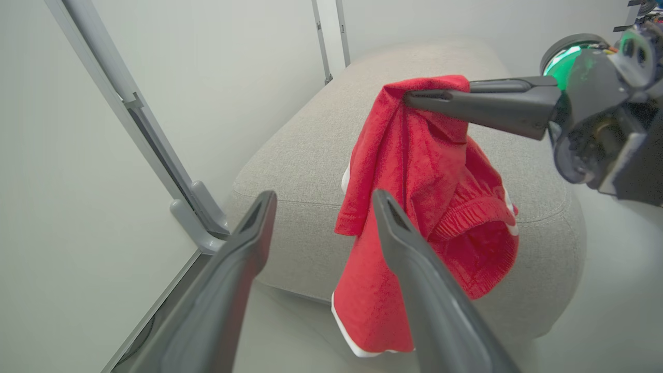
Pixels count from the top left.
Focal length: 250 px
[request] Estimate depth: the spot at pixel 84,17. Report lengths in mm.
[reply] 446
[request] Estimate depth: the spot at pixel 330,201. Report lengths in mm.
[reply] 367
[request] Estimate depth: the spot at pixel 340,104. Report lengths in mm.
[reply] 580
[request] Estimate depth: the spot at pixel 117,254. Report lengths in mm.
[reply] 518
[request] Estimate depth: the spot at pixel 529,192. Report lengths in mm.
[reply] 292
[request] Estimate depth: the spot at pixel 277,163. Report lengths in mm.
[reply] 456
